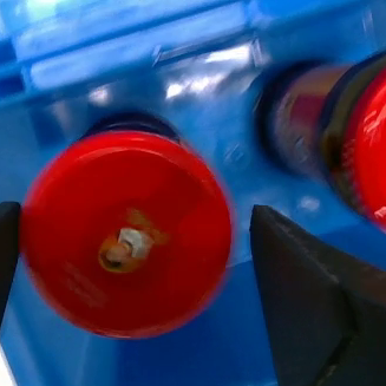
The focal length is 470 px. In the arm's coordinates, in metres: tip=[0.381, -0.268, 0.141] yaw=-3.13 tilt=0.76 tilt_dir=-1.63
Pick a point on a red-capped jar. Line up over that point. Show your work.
Red-capped jar: at (126, 250)
Going straight down, the gripper lands at: (133, 214)
Offset right in the picture ≈ -0.002 m
Offset up in the picture ≈ -0.007 m
Picture right, in the arm's axes = (cos(yaw), sin(yaw)) = (cos(-3.13), sin(-3.13)) = (-1.000, -0.012)
Picture up, in the arm's axes = (-sin(yaw), cos(yaw)) = (0.012, -1.000)
Move = offset right * picture right + offset up * picture up = -0.002 * (-1.000, -0.012) + (-0.007) * (0.012, -1.000) = (0.002, 0.007) m
Target = tip + move = (0.381, -0.268) + (0.002, 0.007) = (0.383, -0.261) m
Length of the move = sqrt(0.002^2 + 0.007^2) = 0.007 m
Lined up before the move (within 0.02 m)? 0.007 < 0.02, so yes
